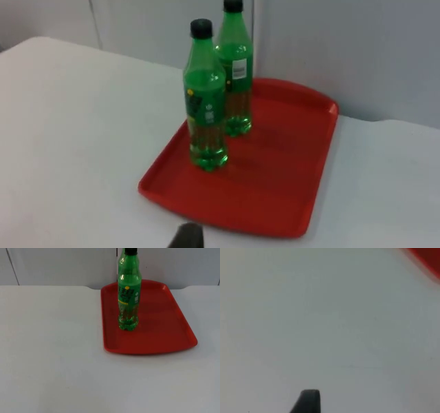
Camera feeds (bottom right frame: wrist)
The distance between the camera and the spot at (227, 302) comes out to 0.547 meters.
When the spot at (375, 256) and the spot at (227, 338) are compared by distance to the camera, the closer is the spot at (227, 338).
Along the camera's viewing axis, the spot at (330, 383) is 0.443 meters out.
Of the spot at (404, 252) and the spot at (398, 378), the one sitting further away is the spot at (404, 252).
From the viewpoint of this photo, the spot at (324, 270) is 0.573 meters away.
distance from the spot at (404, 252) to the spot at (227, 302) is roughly 0.299 meters
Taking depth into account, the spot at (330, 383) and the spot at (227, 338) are 0.168 meters apart.
